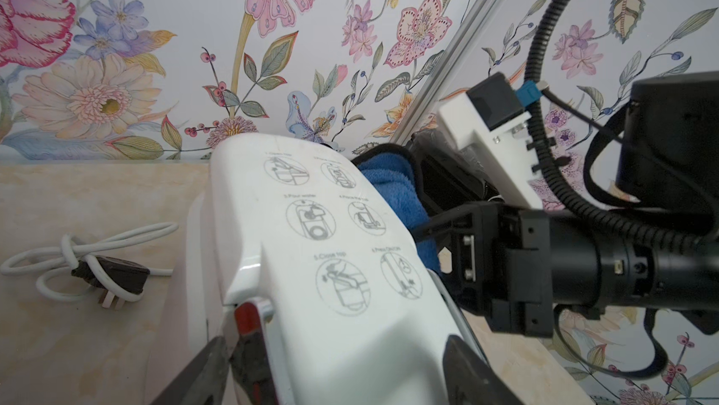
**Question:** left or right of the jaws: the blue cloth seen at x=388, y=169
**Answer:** right

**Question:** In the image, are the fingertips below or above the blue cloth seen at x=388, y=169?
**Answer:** below

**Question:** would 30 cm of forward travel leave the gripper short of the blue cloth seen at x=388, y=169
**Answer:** no

